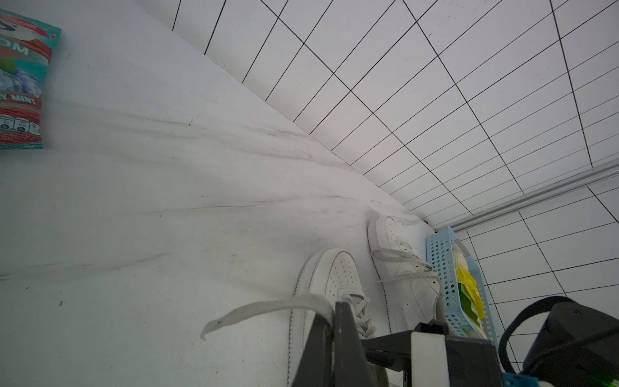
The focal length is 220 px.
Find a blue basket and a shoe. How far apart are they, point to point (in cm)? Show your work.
Blue basket: at (441, 243), depth ≈ 65.0 cm
Shoe: at (409, 278), depth ≈ 41.0 cm
Difference in the image plane ≈ 19.5 cm
Depth difference = 65.0 − 41.0 = 24.0 cm
Distance = √(difference in the image plane² + depth difference²) = √(19.5² + 24.0²) = 30.9 cm
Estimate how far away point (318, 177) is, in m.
0.48
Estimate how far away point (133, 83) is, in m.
0.29
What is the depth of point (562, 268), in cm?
57.3
